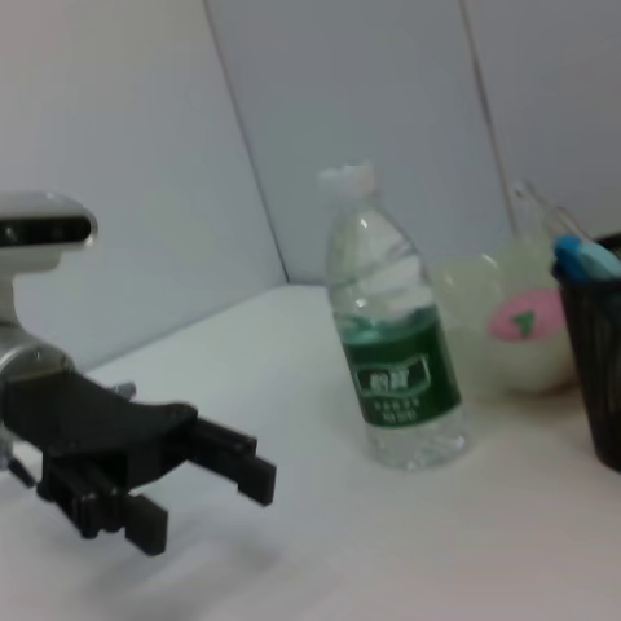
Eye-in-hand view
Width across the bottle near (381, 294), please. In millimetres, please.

57

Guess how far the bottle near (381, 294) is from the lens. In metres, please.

0.436

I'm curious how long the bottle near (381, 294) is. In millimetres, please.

180

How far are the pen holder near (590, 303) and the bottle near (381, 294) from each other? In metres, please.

0.107

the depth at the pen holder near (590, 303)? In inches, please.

14.5

